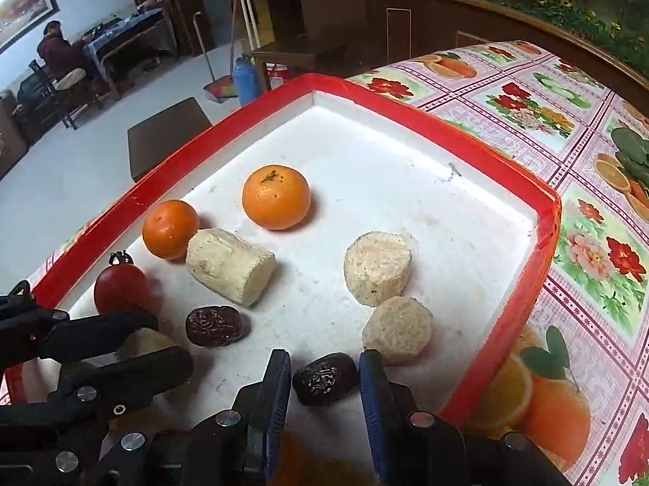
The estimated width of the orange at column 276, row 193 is 35 mm.
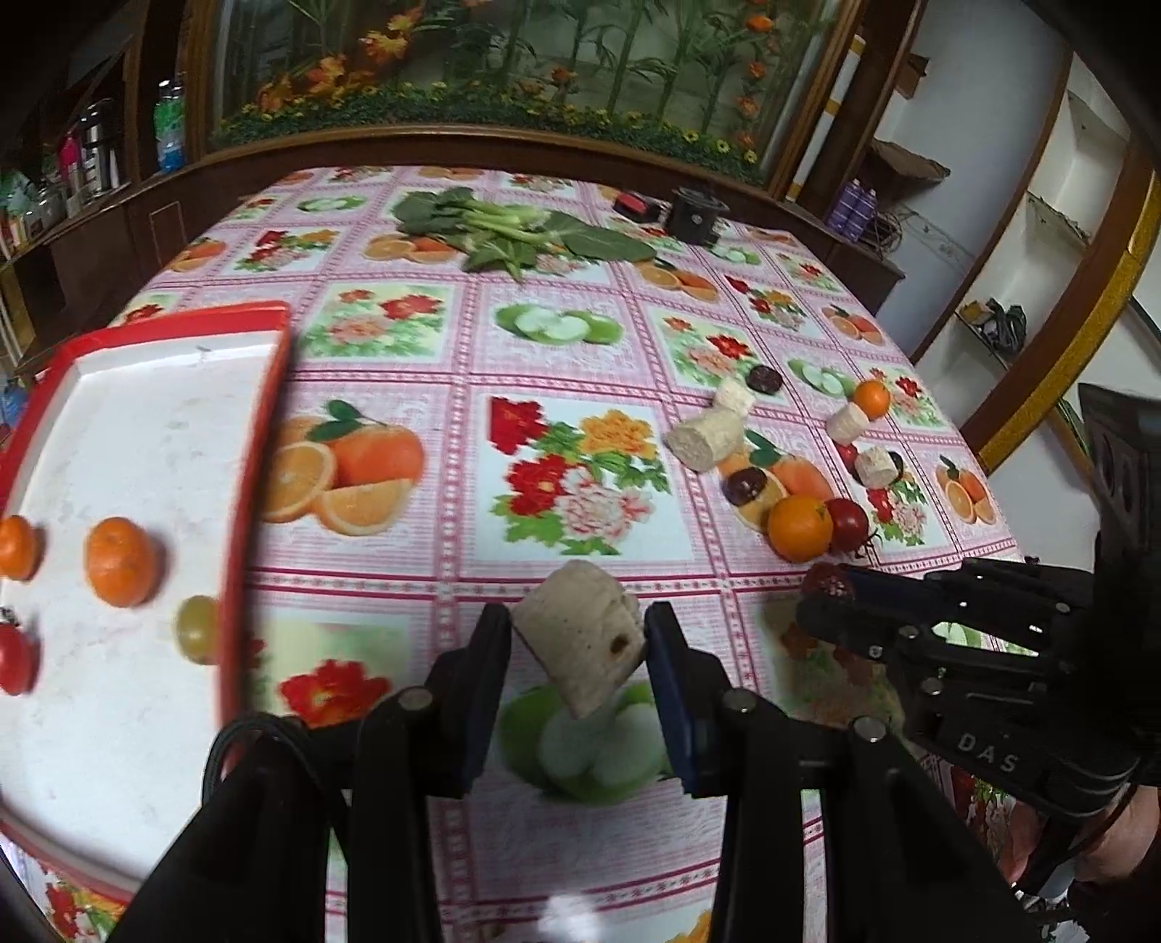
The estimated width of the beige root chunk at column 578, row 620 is 28 mm.
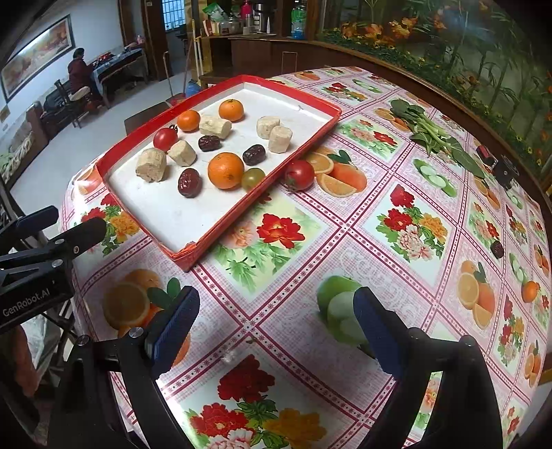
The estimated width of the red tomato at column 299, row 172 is 30 mm.
